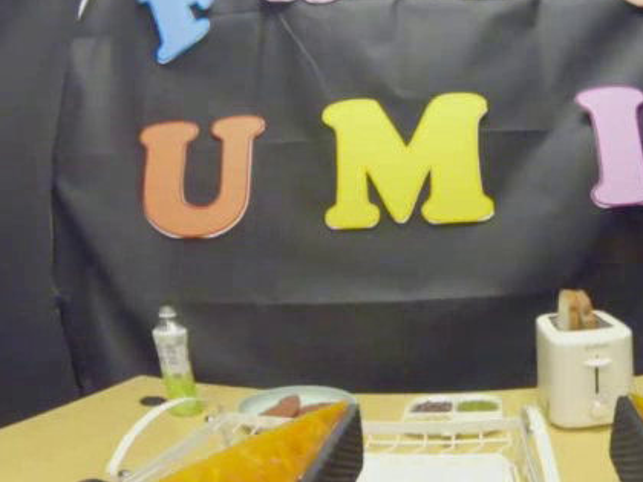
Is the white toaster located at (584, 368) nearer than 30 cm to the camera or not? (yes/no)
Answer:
no
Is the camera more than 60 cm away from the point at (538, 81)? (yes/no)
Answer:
yes
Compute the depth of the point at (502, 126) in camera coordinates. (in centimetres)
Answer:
Close to 95 cm.
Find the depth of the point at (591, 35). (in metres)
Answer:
The camera is 0.90 m from the point at (591, 35).
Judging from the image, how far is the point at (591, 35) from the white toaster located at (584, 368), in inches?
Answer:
Close to 33 in.
